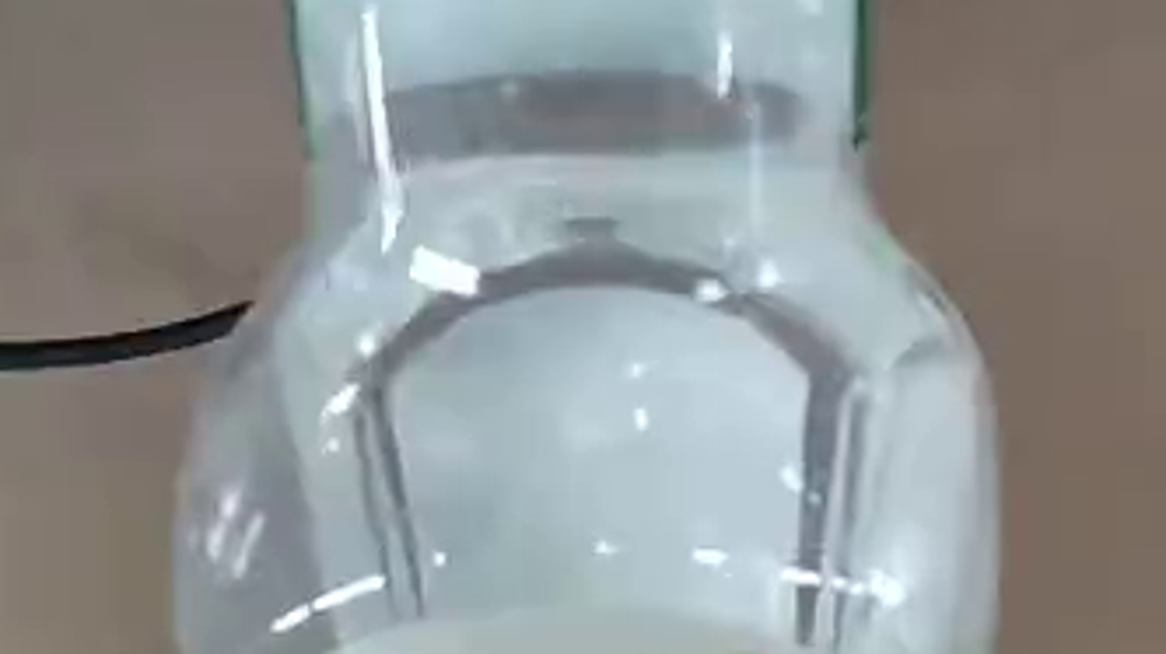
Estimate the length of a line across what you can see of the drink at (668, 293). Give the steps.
Real span: about 5.8 cm
Opposite edges: (271, 293), (947, 293)
Span in the image = 947 - 271 = 676 px
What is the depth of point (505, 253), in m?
0.110
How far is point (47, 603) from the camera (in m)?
0.685
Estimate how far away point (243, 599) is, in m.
0.109
